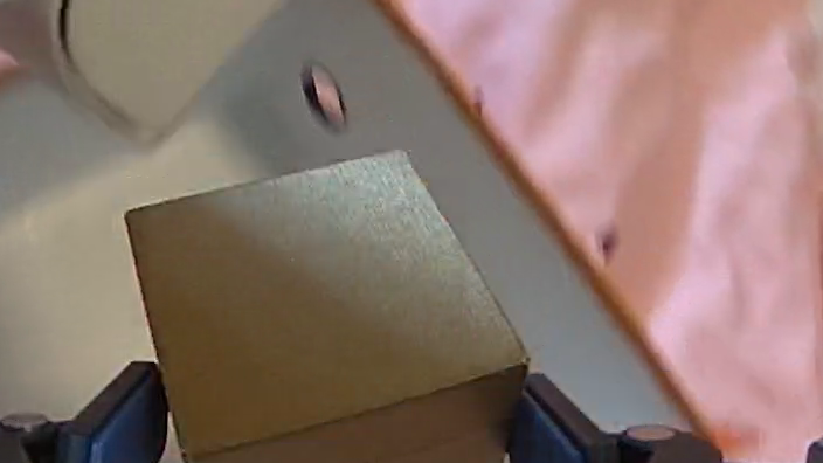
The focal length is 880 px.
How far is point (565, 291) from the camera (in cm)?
27.9
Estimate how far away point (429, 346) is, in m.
0.12
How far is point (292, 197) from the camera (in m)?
0.14
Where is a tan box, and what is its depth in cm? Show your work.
Pixel: (339, 354)
Edge pixels: (166, 391), (496, 303)
Size in the image = √((496 − 166)² + (391 − 303)²) = 342 px
Actual size ≈ 4.7 cm
Depth = focal length × actual size / size in the image = 880 × 4.7 / 342 = 12.1 cm
